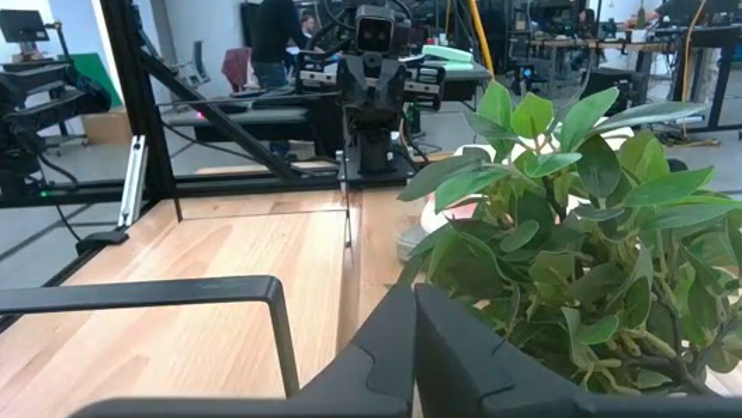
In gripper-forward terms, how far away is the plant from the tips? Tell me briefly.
I'd say 3.2 inches.
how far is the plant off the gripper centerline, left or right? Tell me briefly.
Just about 3.7 inches to the right.
